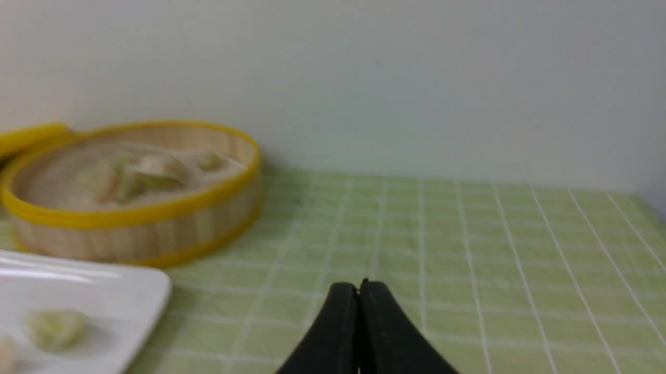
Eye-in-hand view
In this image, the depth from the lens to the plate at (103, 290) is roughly four hundred ten millimetres.
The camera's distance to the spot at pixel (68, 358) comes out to three hundred forty-six millimetres.
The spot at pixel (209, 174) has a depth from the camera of five hundred eighty millimetres.
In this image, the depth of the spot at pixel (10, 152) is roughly five hundred thirty-nine millimetres.
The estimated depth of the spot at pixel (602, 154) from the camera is five hundred ninety-seven millimetres.
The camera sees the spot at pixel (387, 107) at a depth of six hundred seven millimetres.
